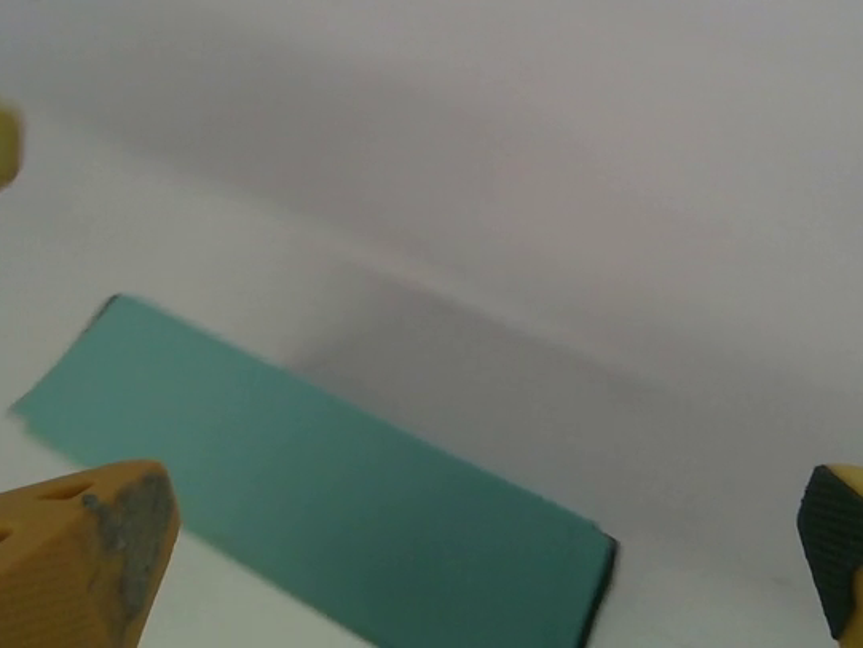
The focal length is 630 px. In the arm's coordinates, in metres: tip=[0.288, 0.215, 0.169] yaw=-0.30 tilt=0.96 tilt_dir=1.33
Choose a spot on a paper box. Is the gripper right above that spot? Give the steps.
Paper box: pixel (289, 473)
Where the gripper would land: (510, 533)
Gap right in the image: about -0.053 m
Gap up in the image: about 0.015 m
Image right, in the arm's axes = (cos(yaw), sin(yaw)) = (cos(-0.30), sin(-0.30)) = (0.955, -0.296)
Image up, in the arm's axes = (-sin(yaw), cos(yaw)) = (0.296, 0.955)
Move = gap right * image right + gap up * image up = -0.053 * (0.955, -0.296) + 0.015 * (0.296, 0.955) = (-0.046, 0.030) m
New position = tip + move = (0.288, 0.215) + (-0.046, 0.030) = (0.242, 0.245) m
Length of the move = sqrt((-0.046)^2 + 0.030^2) = 0.055 m
Lined up (within 0.02 m)? 0.055 >= 0.02, so no
